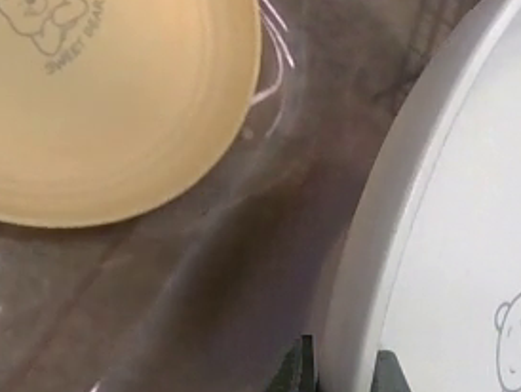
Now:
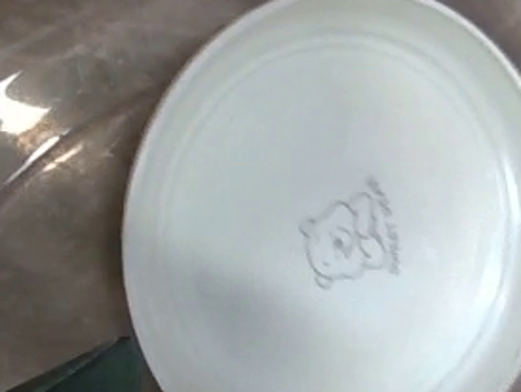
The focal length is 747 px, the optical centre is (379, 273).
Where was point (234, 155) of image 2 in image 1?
out of view
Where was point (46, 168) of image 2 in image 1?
out of view
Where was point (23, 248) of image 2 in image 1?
out of view
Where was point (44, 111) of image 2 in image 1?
out of view
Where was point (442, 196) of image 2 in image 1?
out of view
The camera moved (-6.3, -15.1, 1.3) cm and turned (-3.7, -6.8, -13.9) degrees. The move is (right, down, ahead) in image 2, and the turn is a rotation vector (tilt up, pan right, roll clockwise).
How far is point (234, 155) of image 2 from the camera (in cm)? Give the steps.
Same point in image 1: out of view, so can't triangulate
Depth ≈ 29.0 cm
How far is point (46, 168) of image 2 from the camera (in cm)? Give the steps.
Same point in image 1: out of view, so can't triangulate
Depth ≈ 27.2 cm
